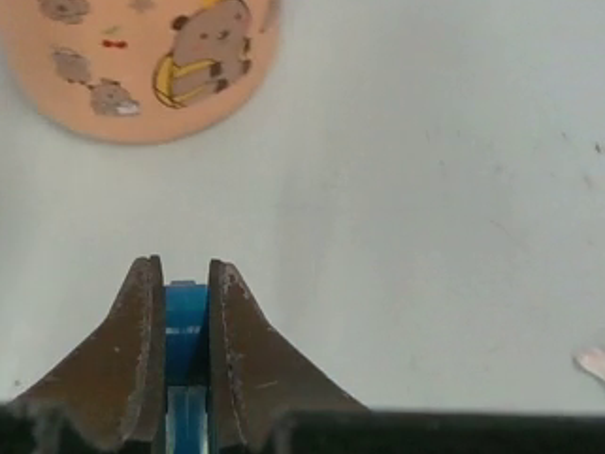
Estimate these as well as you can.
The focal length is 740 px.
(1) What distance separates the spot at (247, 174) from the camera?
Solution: 19.7 inches
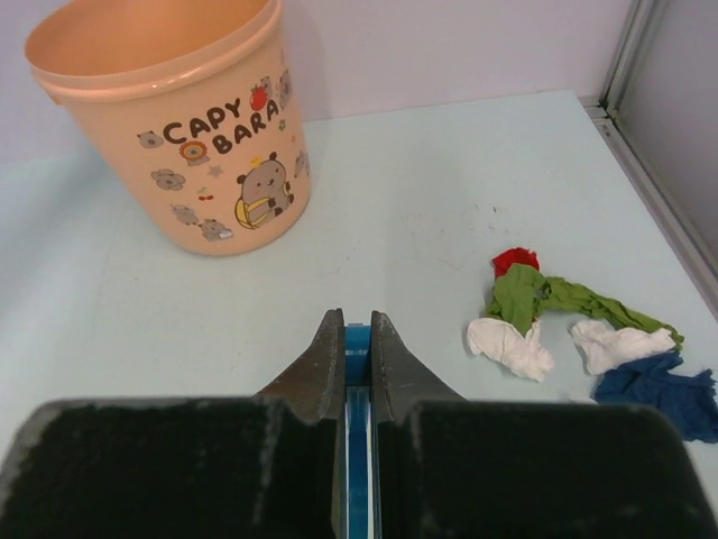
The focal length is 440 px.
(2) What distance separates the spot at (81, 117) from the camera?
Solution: 14.8 inches
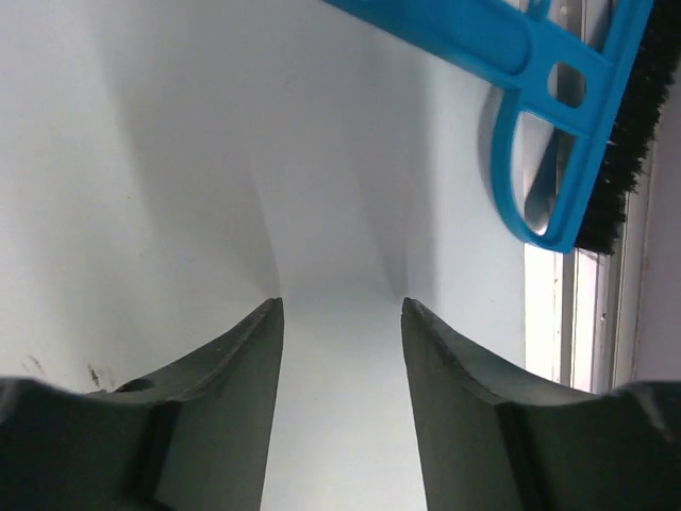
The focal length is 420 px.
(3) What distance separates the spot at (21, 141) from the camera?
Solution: 5.4 inches
